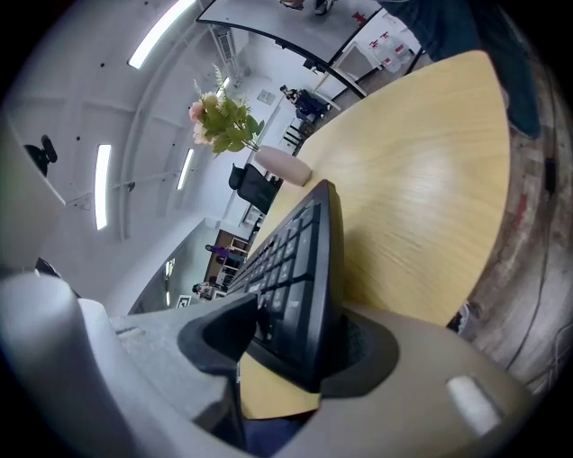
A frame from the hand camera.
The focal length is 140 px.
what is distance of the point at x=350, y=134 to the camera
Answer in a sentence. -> The point at x=350, y=134 has a depth from the camera of 204 mm.
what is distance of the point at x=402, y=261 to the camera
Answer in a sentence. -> The point at x=402, y=261 has a depth from the camera of 76 mm.
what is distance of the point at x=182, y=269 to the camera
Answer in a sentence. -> The point at x=182, y=269 has a depth from the camera of 4666 mm.
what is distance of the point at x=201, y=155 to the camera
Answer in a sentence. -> The point at x=201, y=155 has a depth from the camera of 4103 mm.
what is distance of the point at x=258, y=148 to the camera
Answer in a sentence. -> The point at x=258, y=148 has a depth from the camera of 274 mm.
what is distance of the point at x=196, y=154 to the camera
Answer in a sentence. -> The point at x=196, y=154 has a depth from the camera of 3870 mm.
